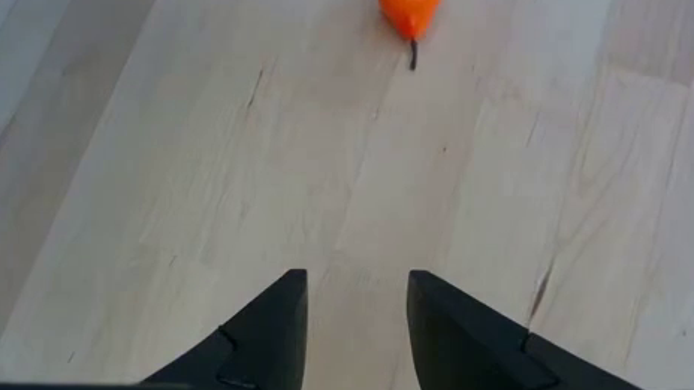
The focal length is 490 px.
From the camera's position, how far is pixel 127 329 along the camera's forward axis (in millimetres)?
225

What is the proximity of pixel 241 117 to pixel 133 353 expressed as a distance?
0.129m

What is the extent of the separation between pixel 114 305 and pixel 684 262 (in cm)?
27.0

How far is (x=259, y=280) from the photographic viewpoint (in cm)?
23.1

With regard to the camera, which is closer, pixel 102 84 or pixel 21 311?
pixel 21 311

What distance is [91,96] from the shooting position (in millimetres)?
253

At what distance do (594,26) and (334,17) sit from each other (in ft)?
0.443

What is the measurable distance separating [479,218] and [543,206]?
0.102ft

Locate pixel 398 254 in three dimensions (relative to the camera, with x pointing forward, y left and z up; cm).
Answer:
(23.4, -2.4, -2.9)

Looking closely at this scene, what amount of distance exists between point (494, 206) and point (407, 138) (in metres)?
0.054

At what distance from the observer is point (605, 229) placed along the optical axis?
236 millimetres

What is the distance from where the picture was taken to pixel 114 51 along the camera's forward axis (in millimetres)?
259

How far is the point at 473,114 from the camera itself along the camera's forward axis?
0.250m

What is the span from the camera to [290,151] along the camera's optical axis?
0.806 ft

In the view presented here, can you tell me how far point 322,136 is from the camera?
0.812 ft

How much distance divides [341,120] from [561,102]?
110mm

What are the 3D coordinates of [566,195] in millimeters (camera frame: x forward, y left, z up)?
(240, -105, 0)

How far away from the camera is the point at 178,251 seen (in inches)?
9.20

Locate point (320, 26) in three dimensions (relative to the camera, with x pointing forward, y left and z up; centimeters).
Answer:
(26.2, 1.5, 9.1)
